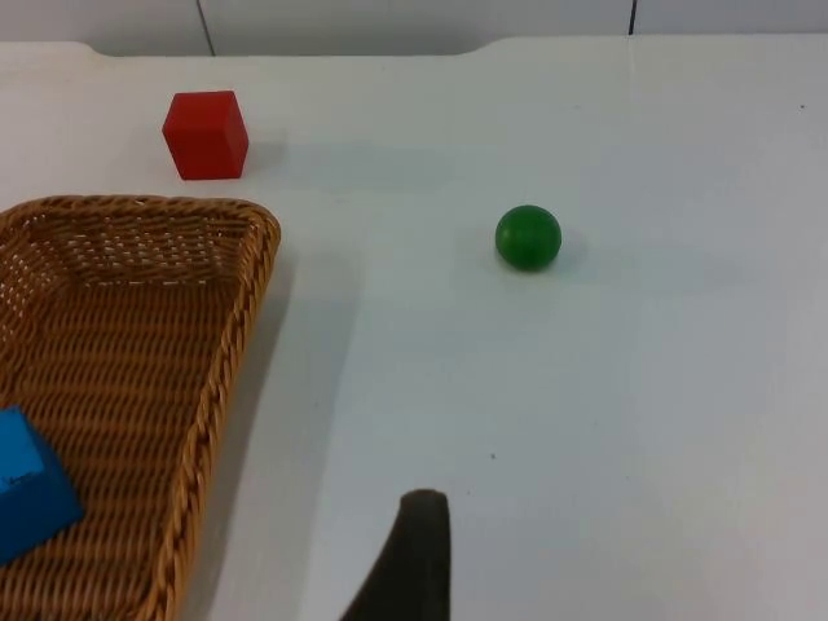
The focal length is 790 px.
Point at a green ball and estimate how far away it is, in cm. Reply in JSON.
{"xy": [529, 238], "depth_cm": 51.4}
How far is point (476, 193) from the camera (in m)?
0.60
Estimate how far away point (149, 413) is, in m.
0.47
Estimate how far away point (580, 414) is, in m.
0.46
